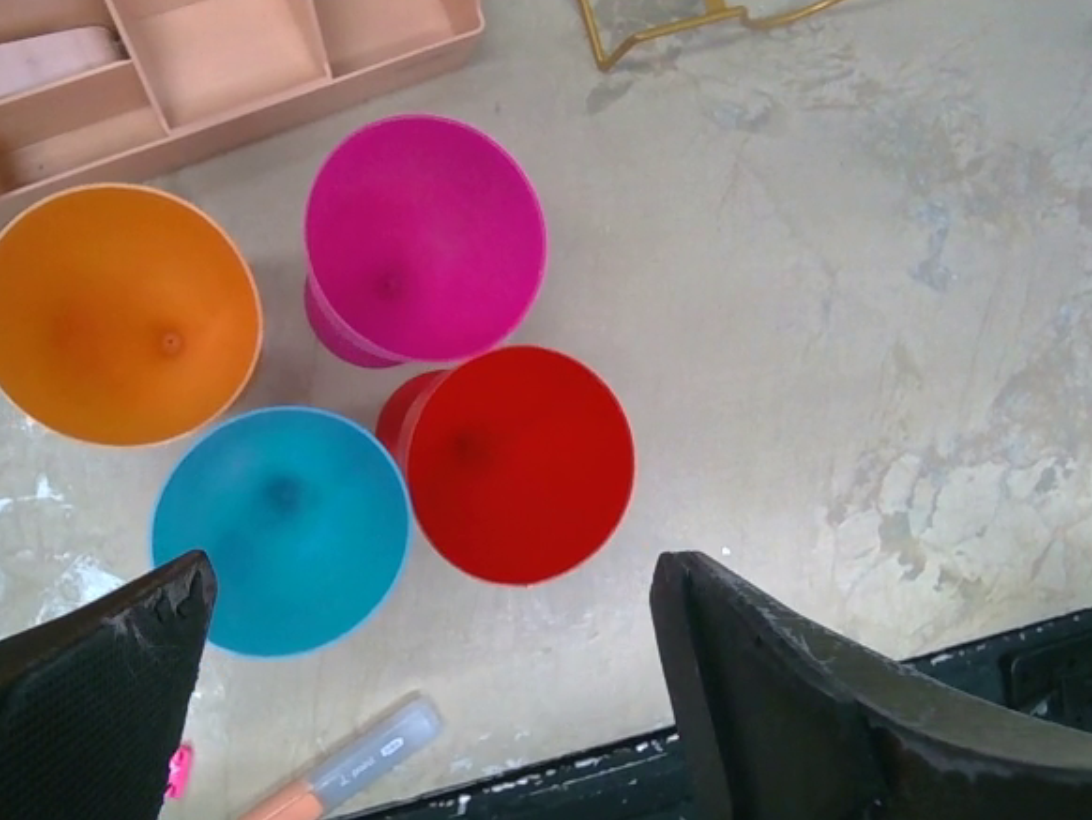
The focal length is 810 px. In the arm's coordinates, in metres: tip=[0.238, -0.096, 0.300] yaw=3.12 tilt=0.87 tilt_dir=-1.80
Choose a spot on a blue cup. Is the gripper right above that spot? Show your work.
Blue cup: at (284, 498)
Going straight down, the gripper lands at: (359, 497)
Gap right in the image ~ -0.029 m
Gap up in the image ~ -0.004 m
Image right, in the arm's axes = (cos(yaw), sin(yaw)) = (cos(3.12), sin(3.12)) = (-1.000, 0.022)
Image up, in the arm's axes = (-sin(yaw), cos(yaw)) = (-0.022, -1.000)
Move = gap right * image right + gap up * image up = -0.029 * (-1.000, 0.022) + (-0.004) * (-0.022, -1.000) = (0.029, 0.003) m
Target = tip + move = (0.238, -0.096) + (0.029, 0.003) = (0.267, -0.093) m
Distance to move = sqrt(0.029**2 + 0.003**2) = 0.029 m
Lined up (within 0.02 m)? 0.029 >= 0.02, so no
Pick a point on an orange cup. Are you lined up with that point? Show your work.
Orange cup: at (119, 327)
Going straight down, the gripper lands at: (359, 497)
Gap right in the image ~ -0.097 m
Gap up in the image ~ 0.069 m
Image right, in the arm's axes = (cos(yaw), sin(yaw)) = (cos(3.12), sin(3.12)) = (-1.000, 0.022)
Image up, in the arm's axes = (-sin(yaw), cos(yaw)) = (-0.022, -1.000)
Move = gap right * image right + gap up * image up = -0.097 * (-1.000, 0.022) + 0.069 * (-0.022, -1.000) = (0.095, -0.071) m
Target = tip + move = (0.238, -0.096) + (0.095, -0.071) = (0.333, -0.167) m
Distance to move = sqrt(0.095**2 + (-0.071)**2) = 0.119 m
Lined up (within 0.02 m)? 0.119 >= 0.02, so no
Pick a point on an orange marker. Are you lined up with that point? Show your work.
Orange marker: at (289, 811)
Going straight down, the gripper lands at: (359, 497)
Gap right in the image ~ -0.024 m
Gap up in the image ~ -0.168 m
Image right, in the arm's axes = (cos(yaw), sin(yaw)) = (cos(3.12), sin(3.12)) = (-1.000, 0.022)
Image up, in the arm's axes = (-sin(yaw), cos(yaw)) = (-0.022, -1.000)
Move = gap right * image right + gap up * image up = -0.024 * (-1.000, 0.022) + (-0.168) * (-0.022, -1.000) = (0.028, 0.167) m
Target = tip + move = (0.238, -0.096) + (0.028, 0.167) = (0.266, 0.071) m
Distance to move = sqrt(0.028**2 + 0.167**2) = 0.169 m
Lined up (within 0.02 m)? 0.169 >= 0.02, so no
